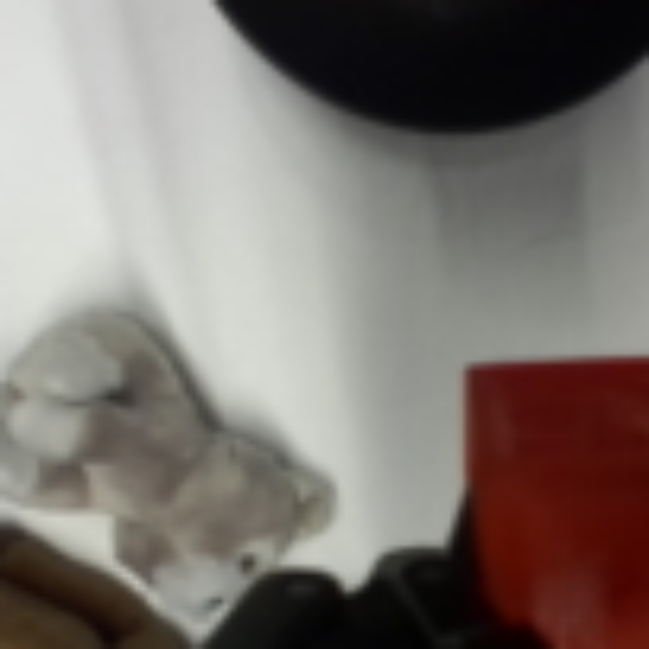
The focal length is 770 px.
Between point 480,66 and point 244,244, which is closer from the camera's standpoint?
point 480,66

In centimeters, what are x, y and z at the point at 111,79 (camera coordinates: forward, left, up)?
(32.9, 7.9, 9.3)

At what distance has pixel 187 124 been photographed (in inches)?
12.87

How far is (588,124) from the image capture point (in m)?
0.300

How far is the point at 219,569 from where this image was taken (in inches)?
11.98

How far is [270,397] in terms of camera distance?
0.345 metres

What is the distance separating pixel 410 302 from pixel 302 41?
0.361ft

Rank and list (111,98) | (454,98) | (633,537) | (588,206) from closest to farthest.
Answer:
(633,537) < (454,98) < (588,206) < (111,98)

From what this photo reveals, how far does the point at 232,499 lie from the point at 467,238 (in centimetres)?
14.1

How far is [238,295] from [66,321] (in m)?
0.074

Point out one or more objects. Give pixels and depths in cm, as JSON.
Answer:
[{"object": "red cube", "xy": [639, 518], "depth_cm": 10.6}, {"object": "black bowl", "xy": [454, 47], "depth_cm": 29.1}]

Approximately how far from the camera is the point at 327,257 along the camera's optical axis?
32.8 centimetres

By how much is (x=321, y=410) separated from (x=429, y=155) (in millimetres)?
117

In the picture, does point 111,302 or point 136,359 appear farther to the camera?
point 111,302

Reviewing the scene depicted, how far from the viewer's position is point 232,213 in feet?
1.088

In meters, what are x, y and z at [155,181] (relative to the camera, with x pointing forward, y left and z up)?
(0.334, 0.065, 0.056)

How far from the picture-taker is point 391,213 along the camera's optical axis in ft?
1.051

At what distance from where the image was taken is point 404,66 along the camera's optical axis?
0.905 feet
